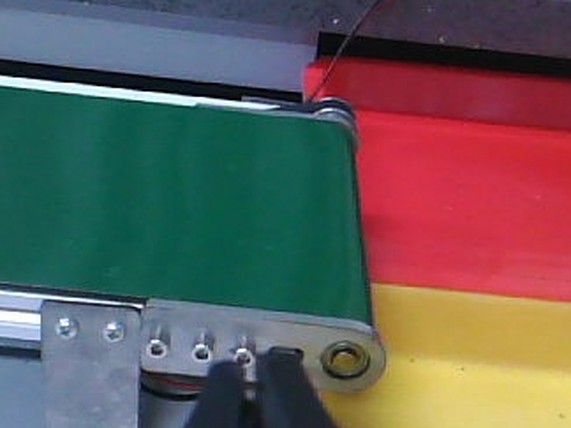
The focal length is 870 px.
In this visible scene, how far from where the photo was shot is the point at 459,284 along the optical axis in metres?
0.378

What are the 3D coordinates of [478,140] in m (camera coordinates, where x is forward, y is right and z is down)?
(0.570, 0.125, -0.048)

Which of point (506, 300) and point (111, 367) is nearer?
point (111, 367)

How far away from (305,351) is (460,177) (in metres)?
0.265

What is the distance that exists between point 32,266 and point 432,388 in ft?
0.566

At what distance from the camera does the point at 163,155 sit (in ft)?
1.211

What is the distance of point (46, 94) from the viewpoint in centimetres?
40.7

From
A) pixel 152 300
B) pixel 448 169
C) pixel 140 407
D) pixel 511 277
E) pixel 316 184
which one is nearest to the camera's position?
pixel 152 300

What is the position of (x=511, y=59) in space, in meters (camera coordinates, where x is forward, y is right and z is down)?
(0.580, 0.149, -0.103)

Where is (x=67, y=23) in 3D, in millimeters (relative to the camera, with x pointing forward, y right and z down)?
(572, -145, -127)

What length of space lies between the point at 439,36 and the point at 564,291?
22.8cm

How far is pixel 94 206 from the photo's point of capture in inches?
12.99

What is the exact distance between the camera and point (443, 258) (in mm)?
449

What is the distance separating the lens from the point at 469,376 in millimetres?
374

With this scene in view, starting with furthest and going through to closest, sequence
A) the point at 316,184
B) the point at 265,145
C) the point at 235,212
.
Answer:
1. the point at 265,145
2. the point at 316,184
3. the point at 235,212

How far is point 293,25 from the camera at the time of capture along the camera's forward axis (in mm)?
556

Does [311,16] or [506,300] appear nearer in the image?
[506,300]

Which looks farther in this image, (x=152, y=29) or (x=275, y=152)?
(x=152, y=29)

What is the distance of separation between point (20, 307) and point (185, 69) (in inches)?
13.16

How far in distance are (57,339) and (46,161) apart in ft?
0.310

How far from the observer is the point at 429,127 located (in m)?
0.577

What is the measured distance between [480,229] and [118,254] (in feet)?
0.780

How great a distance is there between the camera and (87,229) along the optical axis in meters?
0.317
